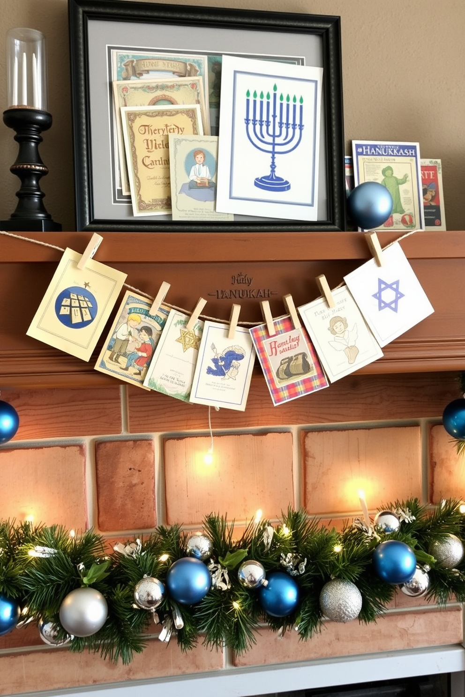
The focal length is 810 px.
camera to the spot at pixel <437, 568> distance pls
4.2 ft

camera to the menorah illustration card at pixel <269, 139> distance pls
4.1 ft

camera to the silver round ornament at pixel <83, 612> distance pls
3.7 ft

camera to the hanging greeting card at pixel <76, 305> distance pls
3.7 ft

